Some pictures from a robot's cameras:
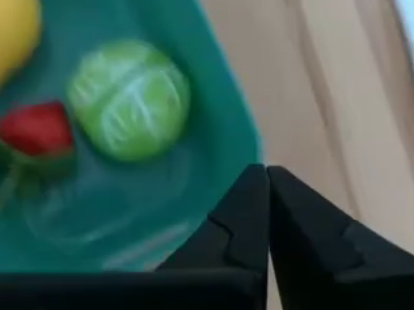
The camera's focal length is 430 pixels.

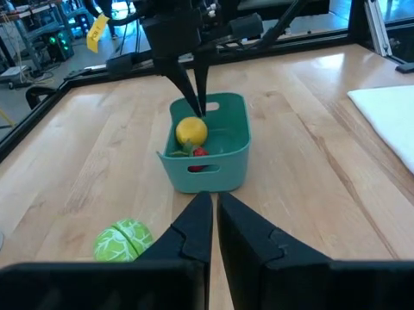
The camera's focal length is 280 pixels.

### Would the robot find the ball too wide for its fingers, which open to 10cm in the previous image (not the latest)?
No

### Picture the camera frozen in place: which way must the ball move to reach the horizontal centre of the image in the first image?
Right

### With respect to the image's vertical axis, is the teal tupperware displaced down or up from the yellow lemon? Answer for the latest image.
Down

